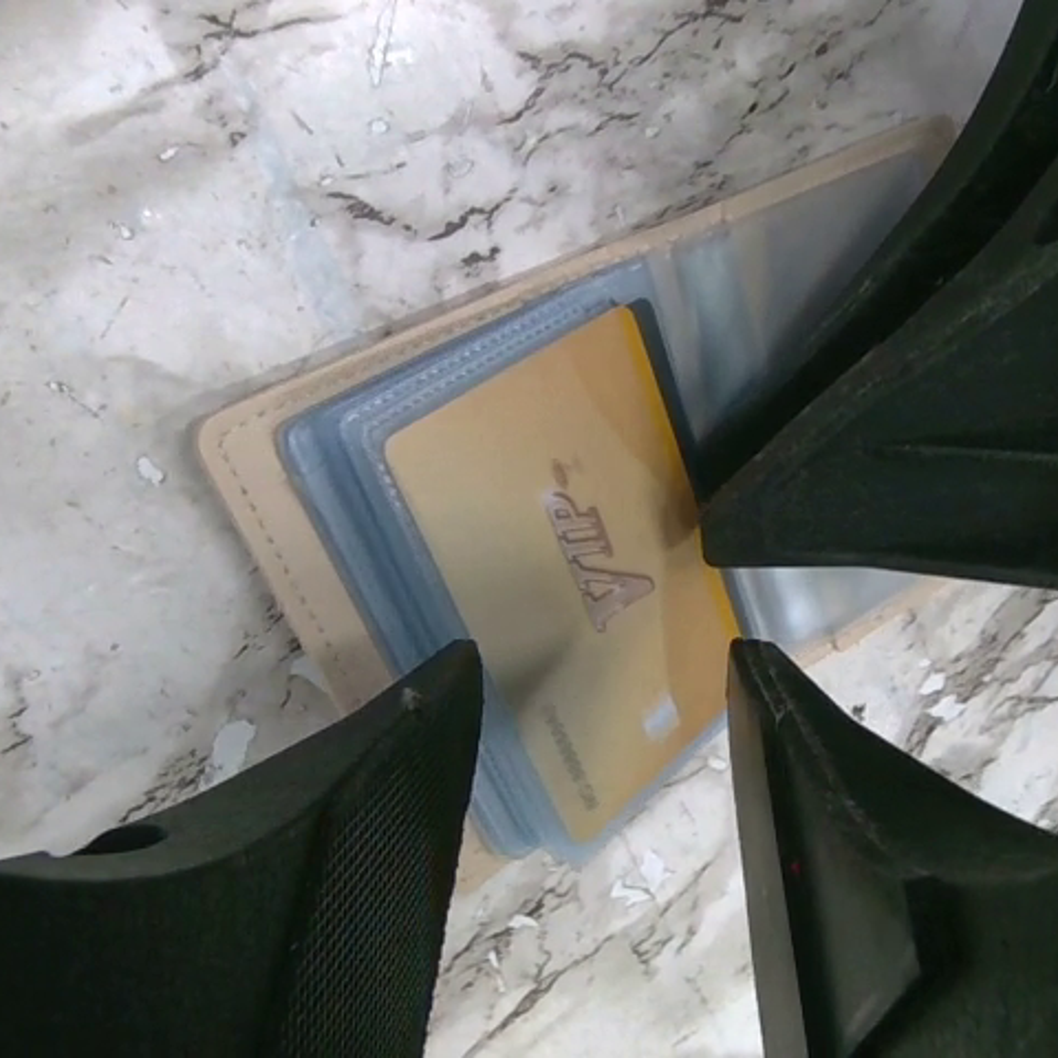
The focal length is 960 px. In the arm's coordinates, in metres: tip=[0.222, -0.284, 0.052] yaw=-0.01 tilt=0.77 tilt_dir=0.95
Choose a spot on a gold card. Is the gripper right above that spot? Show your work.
Gold card: pixel (541, 474)
Where the gripper would land: (540, 612)
Gap right in the picture ≈ 0.001 m
Gap up in the picture ≈ 0.025 m
Picture right, in the arm's axes = (cos(yaw), sin(yaw)) = (cos(-0.01), sin(-0.01)) = (1.000, -0.010)
Picture up, in the arm's axes = (-sin(yaw), cos(yaw)) = (0.010, 1.000)
Move = gap right × picture right + gap up × picture up = 0.001 × (1.000, -0.010) + 0.025 × (0.010, 1.000) = (0.001, 0.025) m
Target = tip + move = (0.222, -0.284) + (0.001, 0.025) = (0.223, -0.259) m
Distance to move = √(0.001² + 0.025²) = 0.025 m
Lined up (within 0.02 m)? 0.025 ≥ 0.02, so no
